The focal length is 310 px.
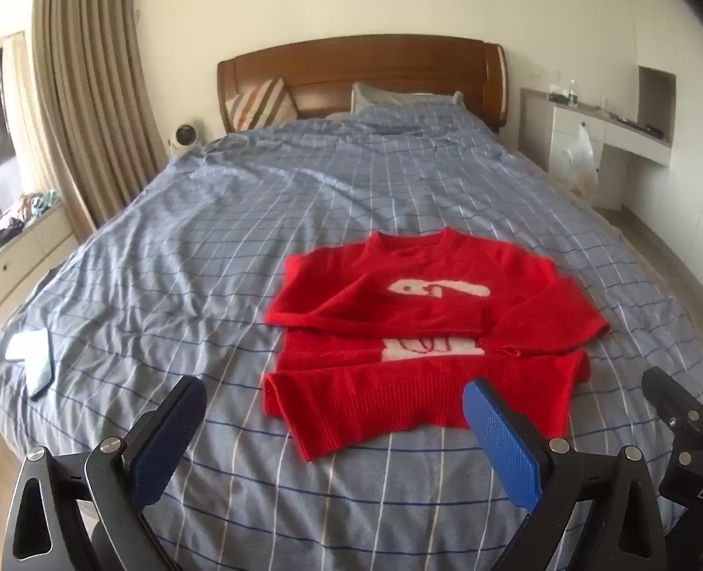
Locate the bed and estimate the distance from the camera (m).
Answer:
(237, 239), 0.584 m

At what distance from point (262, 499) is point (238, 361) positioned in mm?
170

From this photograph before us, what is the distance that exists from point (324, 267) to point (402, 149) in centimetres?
80.6

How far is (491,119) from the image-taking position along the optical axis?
157.1 cm

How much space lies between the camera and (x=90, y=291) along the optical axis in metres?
0.48

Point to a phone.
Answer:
(35, 359)

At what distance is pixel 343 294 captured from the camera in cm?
38.7

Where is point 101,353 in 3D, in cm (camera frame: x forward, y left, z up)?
(35.6, 38.8, -10.6)

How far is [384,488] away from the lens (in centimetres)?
22.7

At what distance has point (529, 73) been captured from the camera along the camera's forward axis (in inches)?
56.47

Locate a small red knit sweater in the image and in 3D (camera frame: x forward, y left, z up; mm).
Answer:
[417, 329], at (355, -78, -51)

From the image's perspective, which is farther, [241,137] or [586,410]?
[241,137]

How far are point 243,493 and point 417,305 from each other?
0.992 ft

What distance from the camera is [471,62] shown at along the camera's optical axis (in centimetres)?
138.9

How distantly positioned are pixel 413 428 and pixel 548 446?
223mm

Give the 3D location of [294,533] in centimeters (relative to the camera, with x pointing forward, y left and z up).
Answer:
(20.6, 4.8, -22.2)

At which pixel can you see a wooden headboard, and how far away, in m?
(362, 74), 1.515 m

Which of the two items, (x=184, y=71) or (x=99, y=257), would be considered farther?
(x=184, y=71)

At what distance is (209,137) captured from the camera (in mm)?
1917

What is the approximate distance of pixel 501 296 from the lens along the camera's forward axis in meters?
0.40
